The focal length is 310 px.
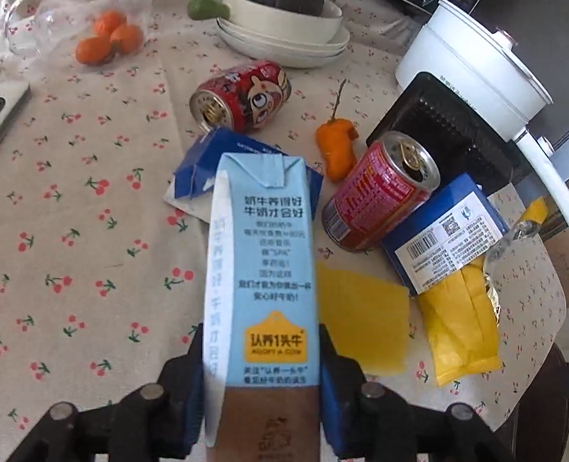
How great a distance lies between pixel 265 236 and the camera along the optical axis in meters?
0.102

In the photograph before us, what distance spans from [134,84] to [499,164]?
329 millimetres

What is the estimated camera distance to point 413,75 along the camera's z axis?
1.267ft

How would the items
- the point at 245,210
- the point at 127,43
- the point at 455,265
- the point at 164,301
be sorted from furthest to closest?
the point at 127,43 → the point at 455,265 → the point at 164,301 → the point at 245,210

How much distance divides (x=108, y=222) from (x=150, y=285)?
0.175 feet

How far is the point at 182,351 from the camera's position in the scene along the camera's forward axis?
15.7 centimetres

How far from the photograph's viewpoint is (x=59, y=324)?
0.137m

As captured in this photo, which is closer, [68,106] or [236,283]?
[236,283]

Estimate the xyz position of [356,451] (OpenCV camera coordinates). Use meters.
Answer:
(0.019, 0.053, 0.060)

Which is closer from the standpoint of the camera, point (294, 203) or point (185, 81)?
point (294, 203)

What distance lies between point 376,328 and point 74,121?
0.284 m

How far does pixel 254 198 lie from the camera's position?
4.25 inches

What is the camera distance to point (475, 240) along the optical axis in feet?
0.587

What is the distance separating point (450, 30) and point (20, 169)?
1.654ft

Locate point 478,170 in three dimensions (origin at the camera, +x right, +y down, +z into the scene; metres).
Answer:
(0.154, -0.050, 0.205)

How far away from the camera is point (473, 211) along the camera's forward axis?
0.580 ft

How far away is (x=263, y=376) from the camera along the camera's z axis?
0.082m
